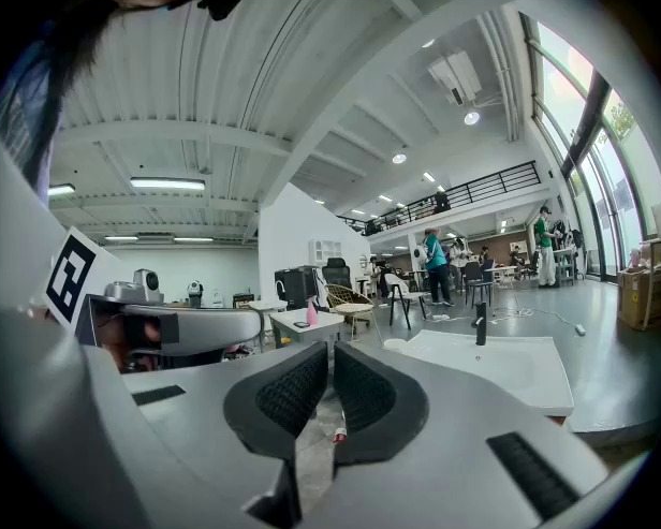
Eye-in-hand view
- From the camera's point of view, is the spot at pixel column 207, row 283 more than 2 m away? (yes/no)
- Yes.
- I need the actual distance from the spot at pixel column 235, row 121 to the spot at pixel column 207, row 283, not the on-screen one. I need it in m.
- 4.918 m.
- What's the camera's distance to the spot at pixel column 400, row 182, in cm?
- 640.9 cm.
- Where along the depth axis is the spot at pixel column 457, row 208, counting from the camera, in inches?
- 181.2 in.
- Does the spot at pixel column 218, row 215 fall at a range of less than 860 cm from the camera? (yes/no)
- Yes.
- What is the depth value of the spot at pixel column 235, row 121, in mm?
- 1352 mm.
